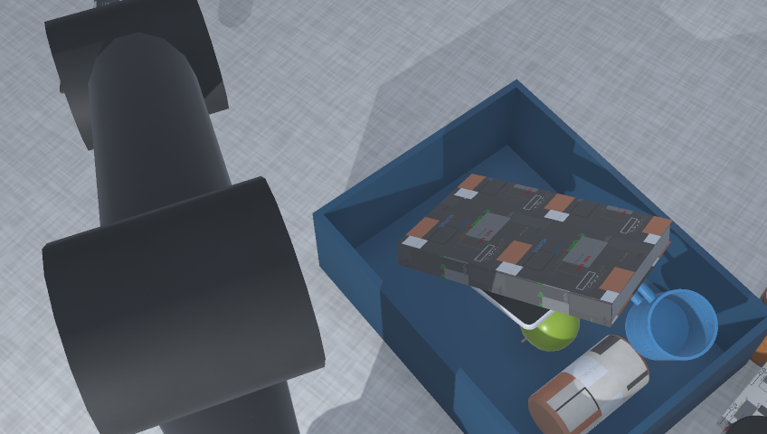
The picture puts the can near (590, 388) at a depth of 42.1 in.
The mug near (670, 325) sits 42.9 in from the camera.
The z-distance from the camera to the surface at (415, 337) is 42.0 in.
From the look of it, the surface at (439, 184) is 49.8 in from the camera.
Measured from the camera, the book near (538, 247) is 41.0 in away.
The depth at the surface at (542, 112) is 47.1 in.
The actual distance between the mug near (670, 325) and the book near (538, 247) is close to 6.9 in.
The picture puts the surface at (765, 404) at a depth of 43.4 in.
